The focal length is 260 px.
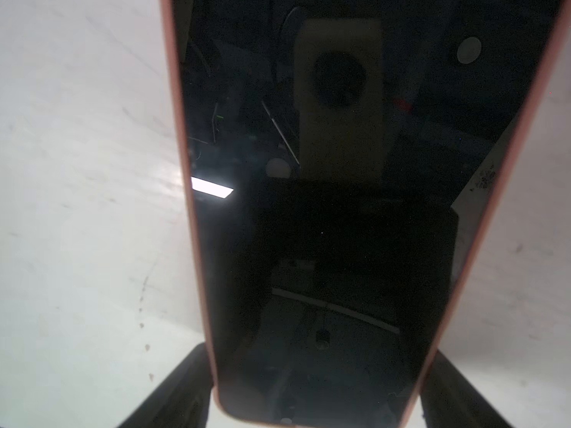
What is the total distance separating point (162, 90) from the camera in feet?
0.227

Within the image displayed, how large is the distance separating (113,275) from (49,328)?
4.7 centimetres

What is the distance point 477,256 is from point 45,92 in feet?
0.422

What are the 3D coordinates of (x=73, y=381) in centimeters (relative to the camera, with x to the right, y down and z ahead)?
(-10.0, 7.4, 13.5)

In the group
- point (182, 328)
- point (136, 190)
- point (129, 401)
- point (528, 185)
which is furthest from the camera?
point (129, 401)

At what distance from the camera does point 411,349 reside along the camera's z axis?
0.083m

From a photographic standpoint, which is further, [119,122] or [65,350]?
[65,350]

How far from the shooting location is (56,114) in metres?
0.077

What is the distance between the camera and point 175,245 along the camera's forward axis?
0.091 meters

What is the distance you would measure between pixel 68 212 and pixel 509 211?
0.134 m

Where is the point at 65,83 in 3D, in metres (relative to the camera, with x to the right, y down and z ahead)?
(-0.056, -0.032, 0.072)

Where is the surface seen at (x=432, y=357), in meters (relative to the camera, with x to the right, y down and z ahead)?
(0.048, 0.044, 0.081)

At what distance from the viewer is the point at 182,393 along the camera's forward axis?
7.7cm

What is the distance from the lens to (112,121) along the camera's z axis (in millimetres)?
75

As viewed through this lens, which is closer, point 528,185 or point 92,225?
point 528,185

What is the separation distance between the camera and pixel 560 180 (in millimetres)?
61

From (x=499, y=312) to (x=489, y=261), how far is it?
2.1 cm

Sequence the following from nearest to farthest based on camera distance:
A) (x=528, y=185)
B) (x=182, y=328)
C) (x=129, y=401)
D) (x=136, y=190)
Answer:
1. (x=528, y=185)
2. (x=136, y=190)
3. (x=182, y=328)
4. (x=129, y=401)

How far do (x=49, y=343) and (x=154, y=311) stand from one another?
0.057m

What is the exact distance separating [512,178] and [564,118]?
0.016 metres

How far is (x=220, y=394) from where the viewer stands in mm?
101

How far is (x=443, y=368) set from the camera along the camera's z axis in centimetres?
7.6
